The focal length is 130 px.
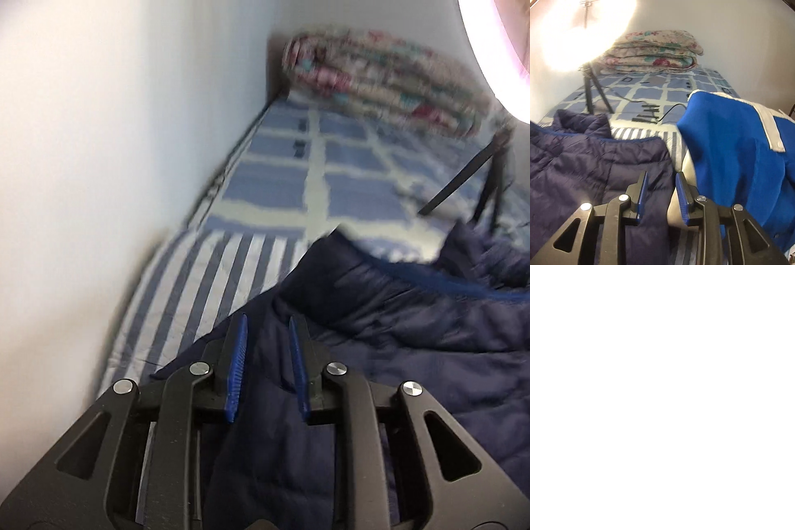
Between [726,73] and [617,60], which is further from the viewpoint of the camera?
[726,73]

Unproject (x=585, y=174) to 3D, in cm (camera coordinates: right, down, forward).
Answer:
(-14.4, 7.6, 19.1)

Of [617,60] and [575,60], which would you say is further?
[617,60]

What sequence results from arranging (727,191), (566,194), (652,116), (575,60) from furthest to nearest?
1. (652,116)
2. (575,60)
3. (566,194)
4. (727,191)

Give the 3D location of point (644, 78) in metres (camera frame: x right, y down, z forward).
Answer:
(-0.103, -0.309, 0.671)

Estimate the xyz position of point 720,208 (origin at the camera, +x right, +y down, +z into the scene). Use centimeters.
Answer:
(3.9, 5.0, 6.6)

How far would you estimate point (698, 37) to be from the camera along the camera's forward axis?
82.0cm

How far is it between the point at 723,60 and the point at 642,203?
1.255m

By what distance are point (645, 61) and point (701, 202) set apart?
83.0 centimetres

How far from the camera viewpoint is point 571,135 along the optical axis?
25.9 centimetres

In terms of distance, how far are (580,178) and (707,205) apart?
22.0 cm

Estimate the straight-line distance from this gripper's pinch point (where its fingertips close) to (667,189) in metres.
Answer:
0.072

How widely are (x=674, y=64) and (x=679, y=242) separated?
2.700 ft

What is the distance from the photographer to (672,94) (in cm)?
52.4

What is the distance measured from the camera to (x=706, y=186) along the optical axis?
11.0 centimetres

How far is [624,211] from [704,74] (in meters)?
0.945

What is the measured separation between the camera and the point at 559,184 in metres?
0.167

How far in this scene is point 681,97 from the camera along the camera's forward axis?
503 mm

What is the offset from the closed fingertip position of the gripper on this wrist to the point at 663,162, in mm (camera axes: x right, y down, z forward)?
(4, 10, 95)

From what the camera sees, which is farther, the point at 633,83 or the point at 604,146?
the point at 633,83

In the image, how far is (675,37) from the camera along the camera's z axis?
55.5 cm

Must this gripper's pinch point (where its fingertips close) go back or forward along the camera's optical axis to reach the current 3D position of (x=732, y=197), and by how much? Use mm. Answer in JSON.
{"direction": "back", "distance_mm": 23}

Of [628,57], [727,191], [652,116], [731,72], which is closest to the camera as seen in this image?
[727,191]

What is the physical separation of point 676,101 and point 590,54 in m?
0.352

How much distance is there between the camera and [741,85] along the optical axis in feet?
3.402

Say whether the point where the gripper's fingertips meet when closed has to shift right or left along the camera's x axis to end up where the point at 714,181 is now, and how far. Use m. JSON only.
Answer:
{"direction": "right", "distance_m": 0.056}

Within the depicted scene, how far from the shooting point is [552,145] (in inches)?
9.29
